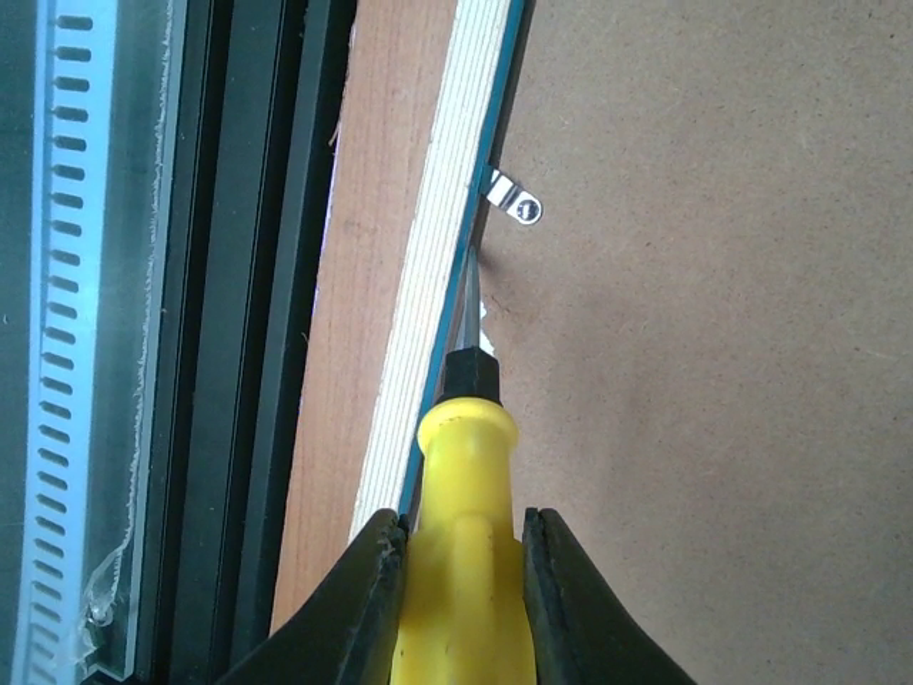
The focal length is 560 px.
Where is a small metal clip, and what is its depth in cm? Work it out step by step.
Pixel: (502, 193)
Edge pixels: (489, 183), (538, 217)
Span in pixels = √((538 − 489)² + (217 − 183)²) = 60 px
Actual span ≈ 1.8 cm
Depth = focal length × actual span ÷ span in pixels = 560 × 1.8 ÷ 60 = 16.8 cm
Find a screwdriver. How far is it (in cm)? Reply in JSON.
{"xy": [464, 634], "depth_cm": 7.6}
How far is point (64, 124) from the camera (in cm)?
21.6
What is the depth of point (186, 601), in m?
0.23
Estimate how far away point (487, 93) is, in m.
0.16
